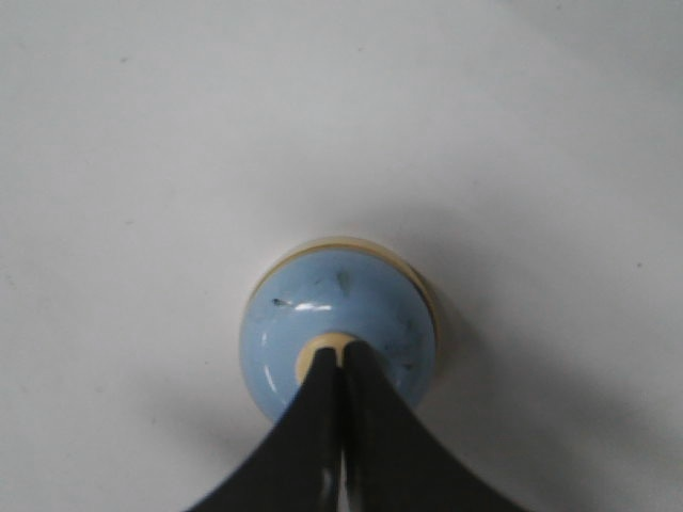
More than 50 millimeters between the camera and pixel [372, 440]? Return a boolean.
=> True
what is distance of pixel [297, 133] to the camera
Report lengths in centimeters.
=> About 17.2 centimeters
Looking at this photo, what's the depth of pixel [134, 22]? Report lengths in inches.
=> About 6.6 inches
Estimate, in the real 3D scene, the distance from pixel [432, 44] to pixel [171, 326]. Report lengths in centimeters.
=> About 12.8 centimeters
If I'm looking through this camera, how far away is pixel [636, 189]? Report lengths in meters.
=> About 0.175 meters
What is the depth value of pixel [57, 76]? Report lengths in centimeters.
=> About 17.0 centimeters
